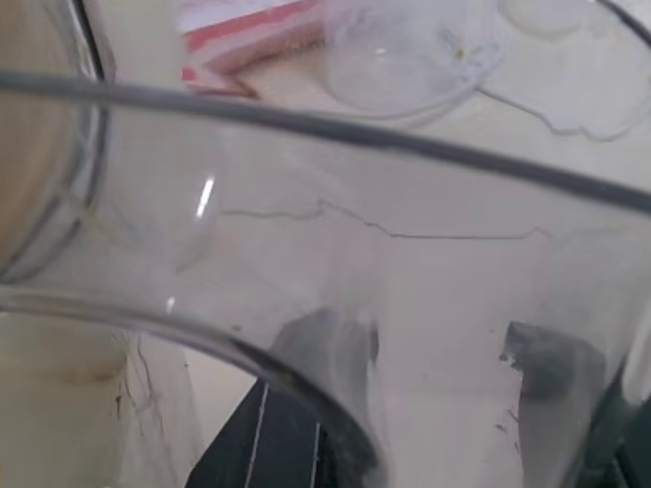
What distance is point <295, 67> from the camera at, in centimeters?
Approx. 39.1 centimeters.

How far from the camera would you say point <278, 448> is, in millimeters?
Approx. 66 millimeters.

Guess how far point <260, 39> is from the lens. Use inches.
Approx. 15.3 inches.

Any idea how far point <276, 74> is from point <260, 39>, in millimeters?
Approx. 25 millimeters.

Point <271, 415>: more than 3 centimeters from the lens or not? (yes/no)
Yes.

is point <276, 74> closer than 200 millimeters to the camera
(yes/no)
No.

